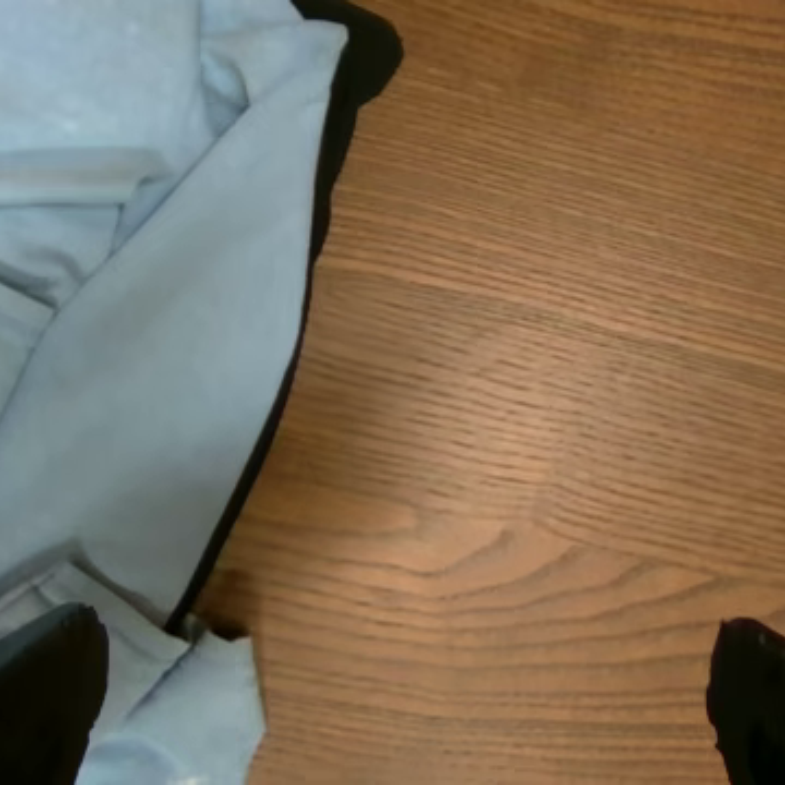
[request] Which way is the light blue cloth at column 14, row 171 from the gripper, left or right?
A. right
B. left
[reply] B.
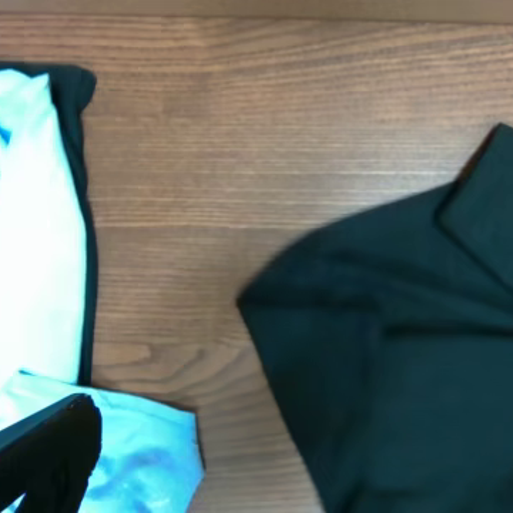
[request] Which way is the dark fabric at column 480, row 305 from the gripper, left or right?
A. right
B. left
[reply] A.
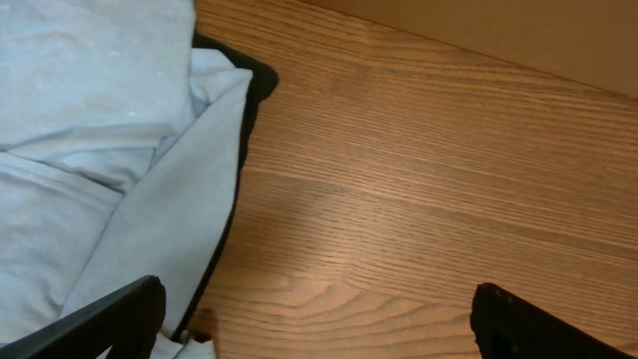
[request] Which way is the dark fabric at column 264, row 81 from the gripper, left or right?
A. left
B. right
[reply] A.
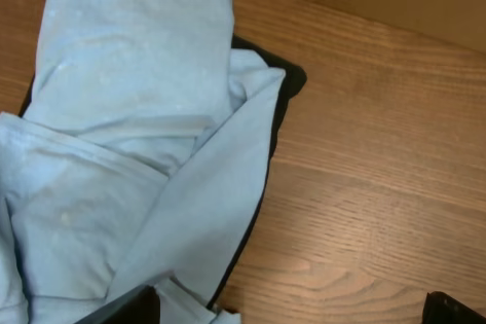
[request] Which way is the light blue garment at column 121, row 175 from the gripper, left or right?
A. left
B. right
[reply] A.
